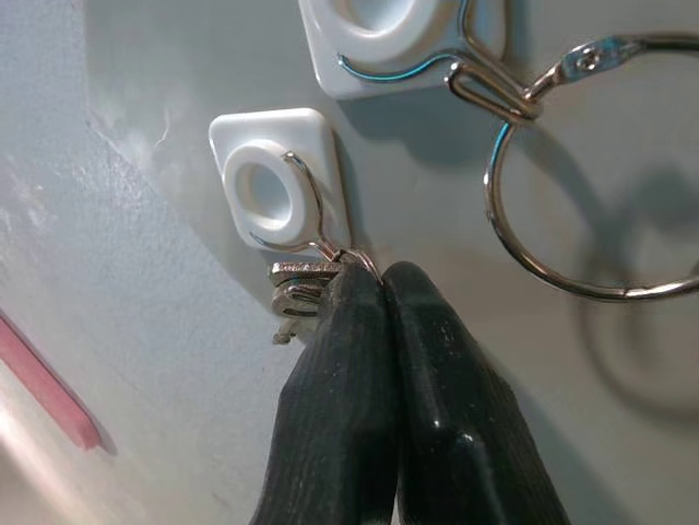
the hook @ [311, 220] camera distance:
0.12 m
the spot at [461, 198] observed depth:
0.09 m
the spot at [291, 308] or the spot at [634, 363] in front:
the spot at [634, 363]
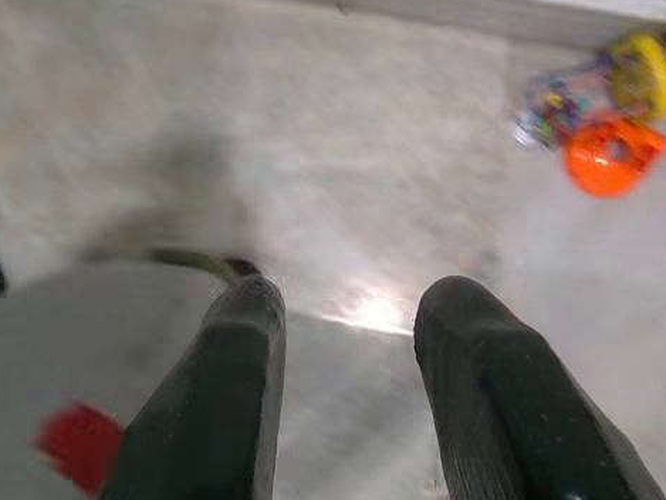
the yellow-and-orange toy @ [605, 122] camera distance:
0.61 m
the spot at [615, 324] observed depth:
0.63 m
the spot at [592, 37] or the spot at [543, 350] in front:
the spot at [543, 350]
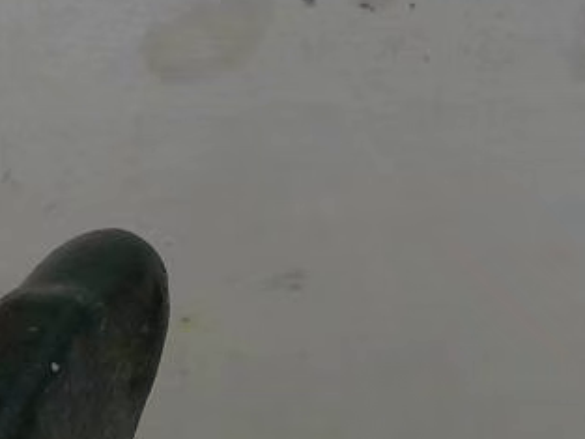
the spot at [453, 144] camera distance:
0.50 m
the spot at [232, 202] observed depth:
0.51 m
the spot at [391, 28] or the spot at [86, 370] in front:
the spot at [86, 370]
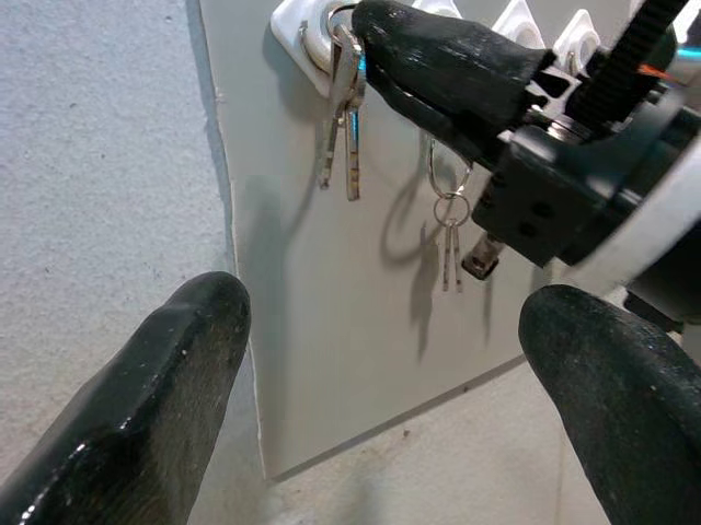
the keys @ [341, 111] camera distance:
0.15 m
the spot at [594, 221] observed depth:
0.11 m
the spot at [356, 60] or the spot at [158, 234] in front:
the spot at [356, 60]
